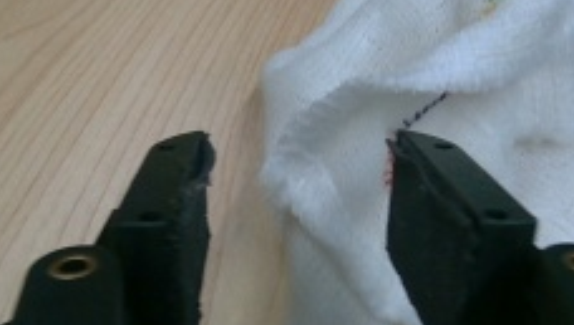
<question>Estimate the distance from the camera to the point at (139, 84).
[A] 177 millimetres [B] 371 millimetres [C] 256 millimetres</question>
<answer>A</answer>
<question>Range to the point at (492, 248)?
[A] 75 millimetres [B] 109 millimetres</question>
<answer>A</answer>
<question>Camera distance of the point at (174, 253)?
[A] 37 millimetres [B] 77 millimetres [C] 162 millimetres [D] 17 millimetres</question>
<answer>B</answer>
<question>Along the viewing direction, how far away is the point at (263, 8)?
[A] 303 millimetres [B] 475 millimetres [C] 124 millimetres [D] 194 millimetres</question>
<answer>D</answer>
<question>depth check: the point at (195, 59) vs the point at (59, 207), which is farther
[A] the point at (59, 207) [B] the point at (195, 59)</question>
<answer>B</answer>
<question>What's the spatial distance between the point at (492, 248) and the point at (59, 207)?
[A] 29 millimetres [B] 123 millimetres [C] 14 millimetres [D] 60 millimetres</question>
<answer>B</answer>
<question>How far from the camera would you say the point at (207, 313) is?
[A] 98 millimetres [B] 139 millimetres [C] 196 millimetres [D] 70 millimetres</question>
<answer>B</answer>
<question>need distance the point at (174, 253) to the point at (207, 313)
[A] 67 millimetres [B] 44 millimetres [C] 29 millimetres [D] 102 millimetres</question>
<answer>A</answer>
